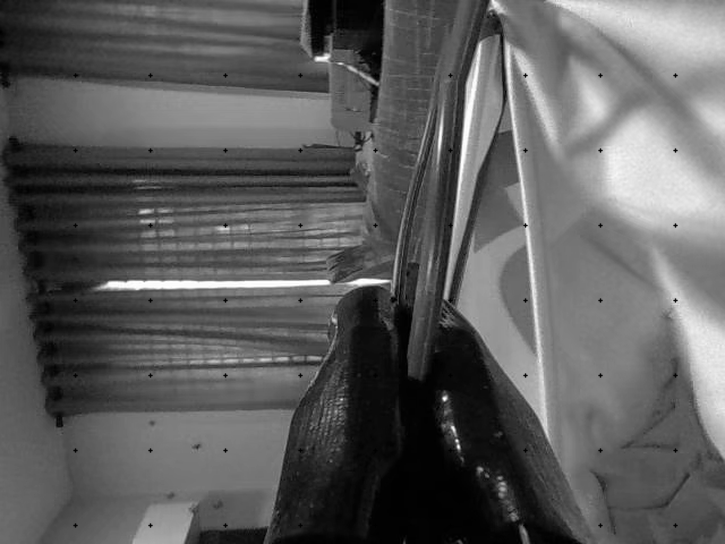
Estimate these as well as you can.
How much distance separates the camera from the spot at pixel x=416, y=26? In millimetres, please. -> 448
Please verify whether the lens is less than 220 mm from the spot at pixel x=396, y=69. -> nope
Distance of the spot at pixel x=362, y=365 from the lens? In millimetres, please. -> 65
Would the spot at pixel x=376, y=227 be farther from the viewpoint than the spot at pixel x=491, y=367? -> yep
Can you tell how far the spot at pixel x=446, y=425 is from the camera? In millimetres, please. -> 59
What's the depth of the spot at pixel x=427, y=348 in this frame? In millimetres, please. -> 65
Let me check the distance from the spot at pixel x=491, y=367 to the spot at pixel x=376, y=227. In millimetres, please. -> 585
